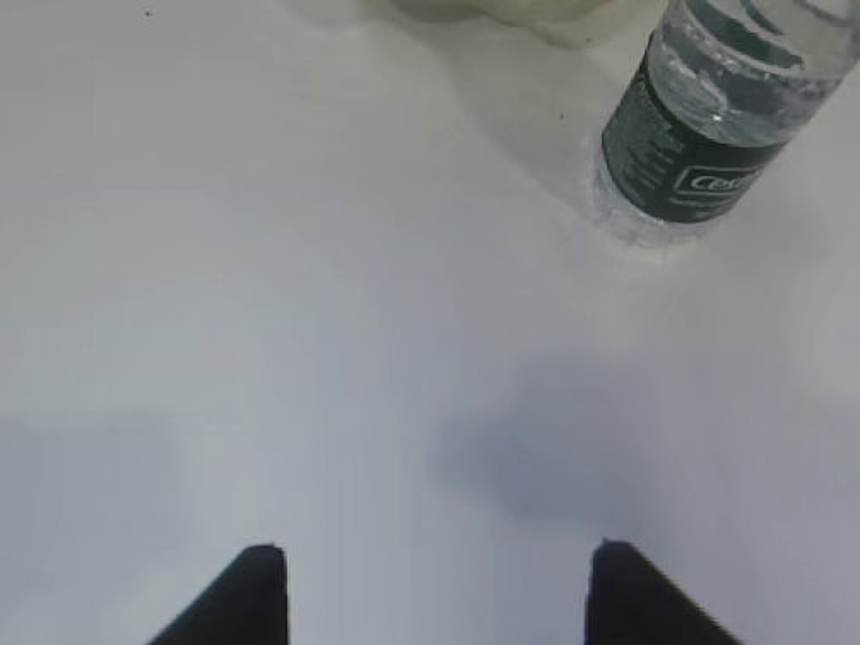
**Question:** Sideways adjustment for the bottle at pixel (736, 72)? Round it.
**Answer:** 4 in to the right.

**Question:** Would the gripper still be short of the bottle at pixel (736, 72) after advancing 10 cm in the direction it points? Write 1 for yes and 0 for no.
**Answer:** 1

